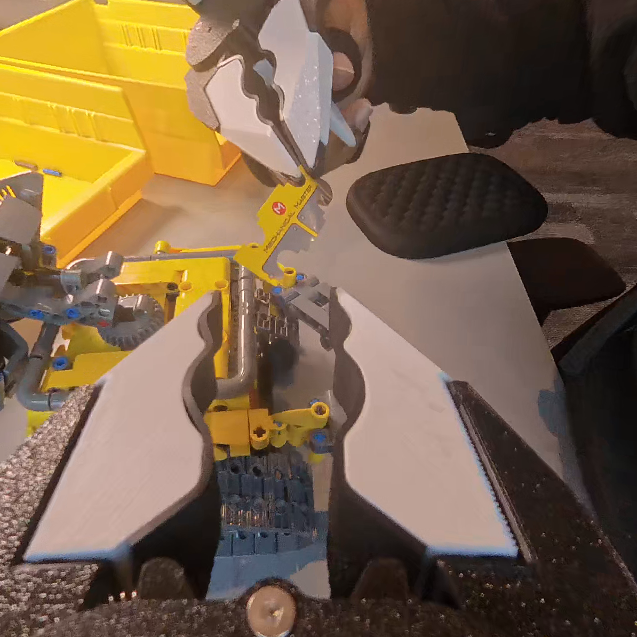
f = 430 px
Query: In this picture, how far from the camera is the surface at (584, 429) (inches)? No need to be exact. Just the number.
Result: 11
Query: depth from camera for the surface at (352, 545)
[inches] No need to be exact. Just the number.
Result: 3
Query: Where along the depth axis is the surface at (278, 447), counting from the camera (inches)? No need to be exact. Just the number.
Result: 7
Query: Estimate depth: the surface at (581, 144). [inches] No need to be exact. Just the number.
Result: 80
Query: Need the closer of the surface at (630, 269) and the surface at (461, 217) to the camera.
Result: surface at (461, 217)
